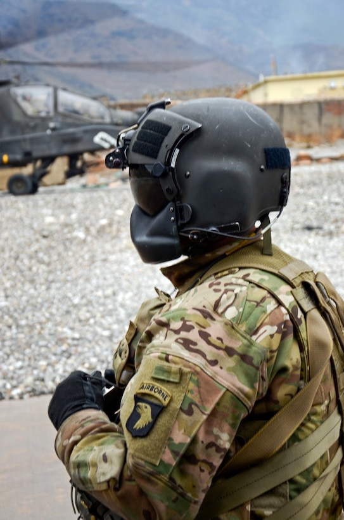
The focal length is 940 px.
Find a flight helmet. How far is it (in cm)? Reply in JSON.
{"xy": [202, 175], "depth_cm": 162.9}
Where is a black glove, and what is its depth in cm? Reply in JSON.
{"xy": [75, 396], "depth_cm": 164.3}
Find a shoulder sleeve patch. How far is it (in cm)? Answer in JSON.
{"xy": [152, 407], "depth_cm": 142.7}
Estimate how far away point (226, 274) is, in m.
1.57
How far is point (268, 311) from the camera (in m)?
1.49
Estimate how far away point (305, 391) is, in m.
1.51
